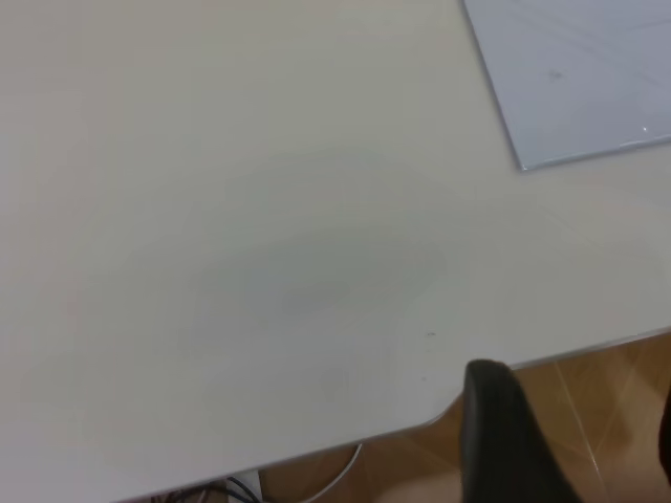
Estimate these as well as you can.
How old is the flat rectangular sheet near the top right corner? Can't tell from a photo.
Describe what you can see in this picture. A mostly bare white tabletop seen from above, with a flat light grey rectangle at the top right, a dark gripper part at the lower right, and a brown floor with some dark cables below.
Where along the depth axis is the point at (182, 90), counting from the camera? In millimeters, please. 563
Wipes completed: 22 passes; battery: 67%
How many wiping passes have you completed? I have completed 22 passes.
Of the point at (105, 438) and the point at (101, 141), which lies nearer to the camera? point at (105, 438)
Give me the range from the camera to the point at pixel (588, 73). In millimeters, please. 550
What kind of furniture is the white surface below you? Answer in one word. Table
